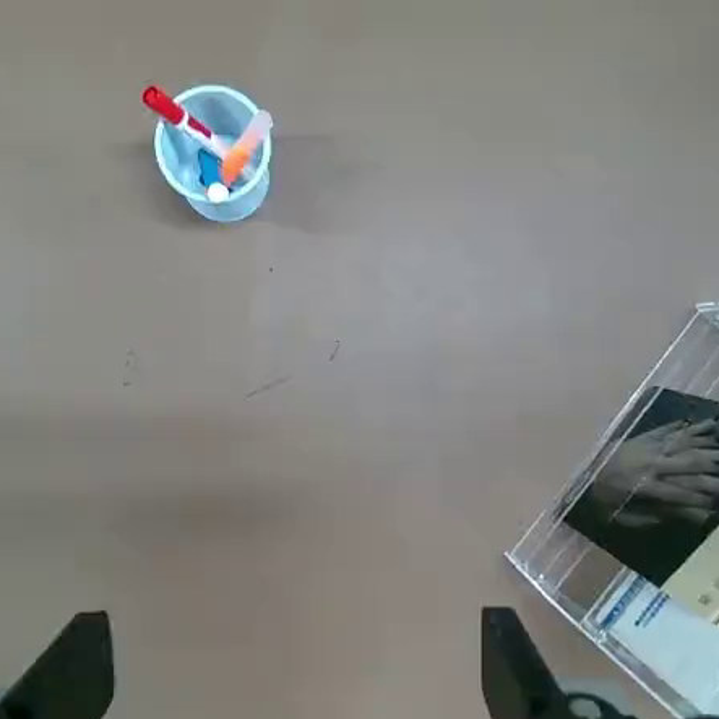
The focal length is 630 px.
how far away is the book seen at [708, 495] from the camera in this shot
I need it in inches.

about 19 in

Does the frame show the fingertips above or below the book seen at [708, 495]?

below

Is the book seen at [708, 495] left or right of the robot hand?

right

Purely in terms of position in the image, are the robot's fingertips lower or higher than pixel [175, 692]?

higher

